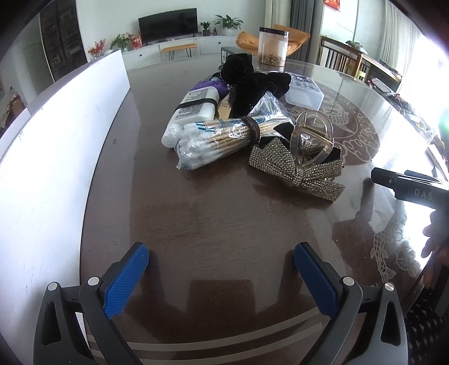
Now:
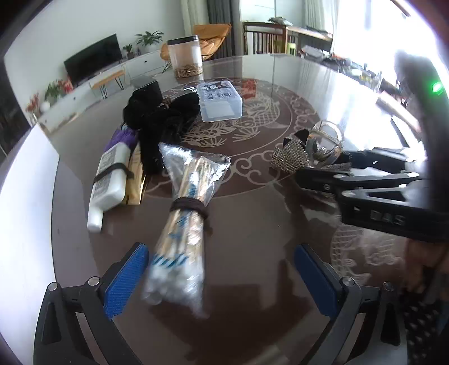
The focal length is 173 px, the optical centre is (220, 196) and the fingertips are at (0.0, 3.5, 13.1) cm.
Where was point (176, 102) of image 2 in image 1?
[273, 74]
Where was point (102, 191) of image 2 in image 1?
[190, 114]
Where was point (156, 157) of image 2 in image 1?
[251, 102]
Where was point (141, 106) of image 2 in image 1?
[244, 62]
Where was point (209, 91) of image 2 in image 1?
[297, 80]
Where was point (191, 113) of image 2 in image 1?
[282, 89]
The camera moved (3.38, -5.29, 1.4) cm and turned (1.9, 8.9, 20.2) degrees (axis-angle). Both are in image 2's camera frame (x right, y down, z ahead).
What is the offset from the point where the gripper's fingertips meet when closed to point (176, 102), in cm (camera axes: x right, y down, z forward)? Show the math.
Match in image 1: (273, 74)
Lens distortion: too large to triangulate
Depth ≈ 18.5 cm
Right of the camera ≈ -5.4 cm
Down from the camera ≈ -11.5 cm
Offset = (right, down, depth) − fingertips = (-5.4, -11.5, 18.5) − (0.0, 3.5, 13.1) = (-5.4, -15.0, 5.4) cm
Between the fingers? no
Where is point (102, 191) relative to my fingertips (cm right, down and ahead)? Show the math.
Match in image 1: (190, 114)
Lens distortion: too large to triangulate
Depth ≈ 13.7 cm
Right of the camera ≈ -11.2 cm
Down from the camera ≈ -0.4 cm
Offset = (right, down, depth) − fingertips = (-11.2, -0.4, 13.7) − (0.0, 3.5, 13.1) = (-11.2, -3.9, 0.6) cm
Between the fingers? no
